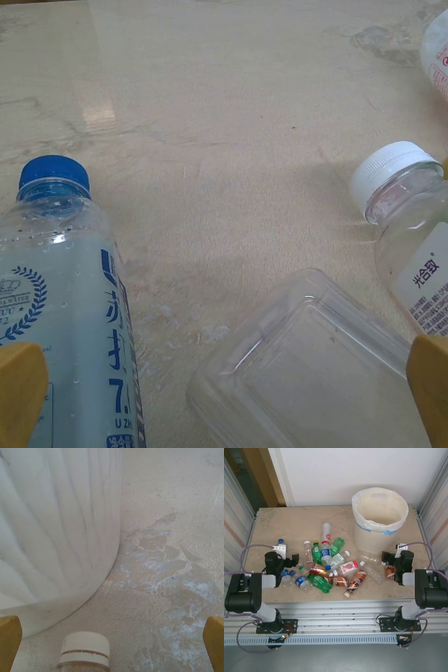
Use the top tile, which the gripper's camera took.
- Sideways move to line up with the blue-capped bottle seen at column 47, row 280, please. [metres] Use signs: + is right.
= -0.058
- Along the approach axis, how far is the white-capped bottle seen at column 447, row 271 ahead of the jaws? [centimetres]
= 4.5
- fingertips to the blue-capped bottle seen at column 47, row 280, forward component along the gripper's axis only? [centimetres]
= 2.9
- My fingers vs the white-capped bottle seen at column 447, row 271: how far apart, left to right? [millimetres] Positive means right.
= 84
